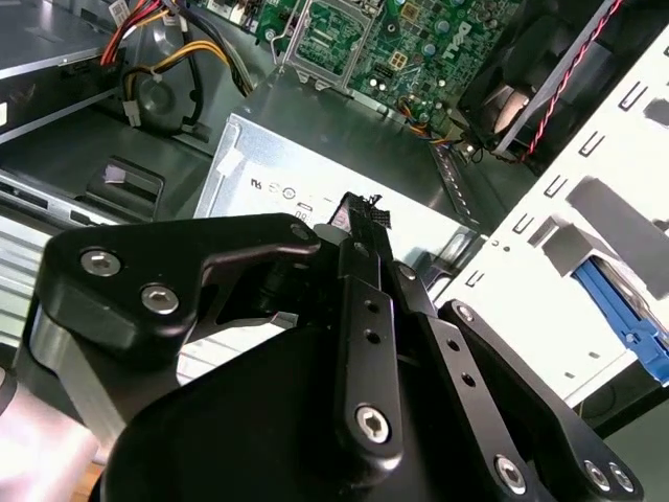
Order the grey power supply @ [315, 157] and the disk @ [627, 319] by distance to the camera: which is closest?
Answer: The grey power supply.
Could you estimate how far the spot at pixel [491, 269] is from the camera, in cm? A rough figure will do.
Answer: 21 cm.
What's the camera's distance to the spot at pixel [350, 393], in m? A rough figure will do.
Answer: 0.07 m.
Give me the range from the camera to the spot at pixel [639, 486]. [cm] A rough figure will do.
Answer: 8 cm.
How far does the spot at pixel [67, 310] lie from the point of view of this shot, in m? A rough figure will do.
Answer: 0.07 m.
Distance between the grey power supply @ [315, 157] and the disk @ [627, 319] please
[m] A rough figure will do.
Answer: 0.26 m.
